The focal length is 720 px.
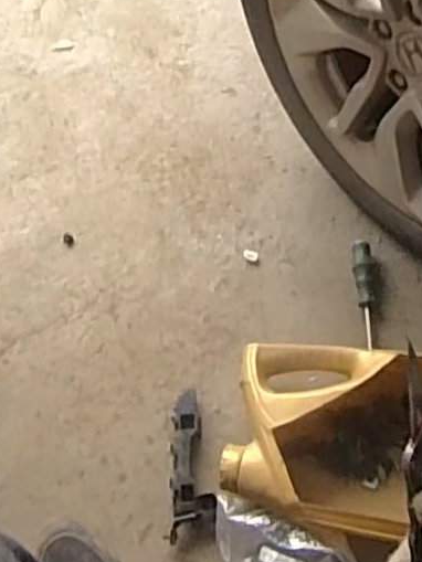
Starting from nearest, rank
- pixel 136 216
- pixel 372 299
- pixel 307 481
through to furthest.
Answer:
pixel 307 481
pixel 372 299
pixel 136 216

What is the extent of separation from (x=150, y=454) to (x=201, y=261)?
284 millimetres

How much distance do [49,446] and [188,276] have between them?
296 millimetres

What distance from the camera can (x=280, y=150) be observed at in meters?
1.136

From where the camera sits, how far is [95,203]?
1.122 meters

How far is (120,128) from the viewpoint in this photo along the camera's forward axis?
119.2 centimetres

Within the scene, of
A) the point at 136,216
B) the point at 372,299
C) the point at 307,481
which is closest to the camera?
the point at 307,481

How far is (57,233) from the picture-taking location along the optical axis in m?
1.102

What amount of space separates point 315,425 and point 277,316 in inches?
6.82

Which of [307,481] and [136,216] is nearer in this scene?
[307,481]

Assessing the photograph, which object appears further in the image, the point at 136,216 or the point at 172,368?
the point at 136,216

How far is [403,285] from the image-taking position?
1.002 m

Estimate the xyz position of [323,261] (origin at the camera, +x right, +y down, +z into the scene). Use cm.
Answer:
(16.3, -3.0, 104.4)

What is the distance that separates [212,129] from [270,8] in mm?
270

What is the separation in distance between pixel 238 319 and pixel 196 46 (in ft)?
1.763

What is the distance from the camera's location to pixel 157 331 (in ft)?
3.295

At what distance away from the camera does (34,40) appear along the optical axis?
4.270 feet

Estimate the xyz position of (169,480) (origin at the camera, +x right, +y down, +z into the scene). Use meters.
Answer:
(-0.049, 0.239, 0.892)

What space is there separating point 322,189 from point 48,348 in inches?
18.29

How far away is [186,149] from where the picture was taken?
3.793ft

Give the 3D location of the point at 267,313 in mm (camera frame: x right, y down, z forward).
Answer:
(80, 43, 1011)

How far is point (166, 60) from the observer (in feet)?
4.120
